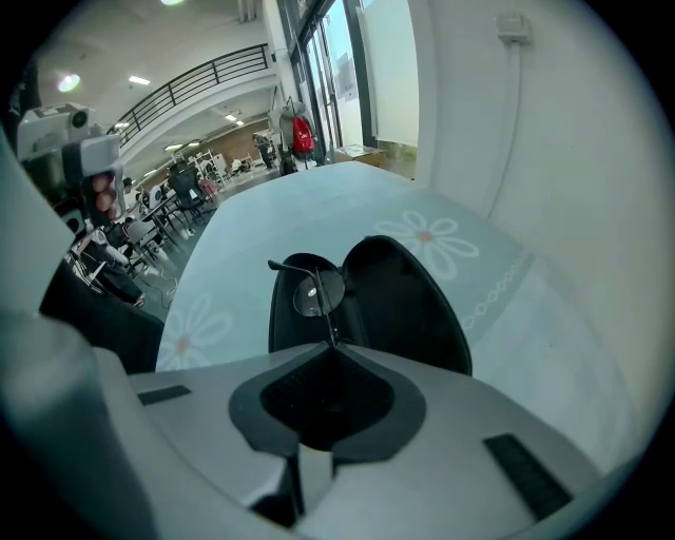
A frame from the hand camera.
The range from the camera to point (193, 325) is 16.9cm.
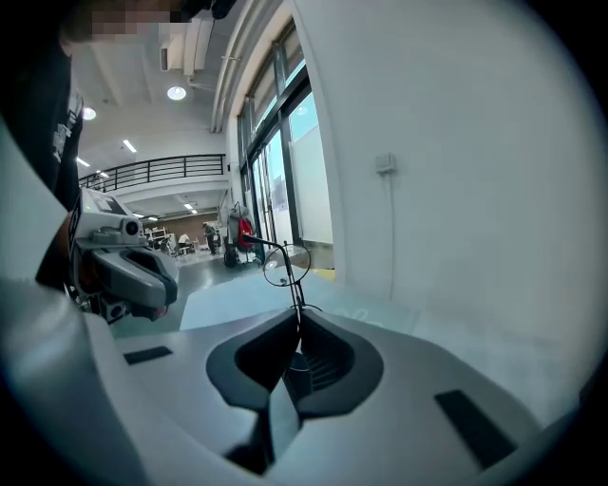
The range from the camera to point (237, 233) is 277.0cm.
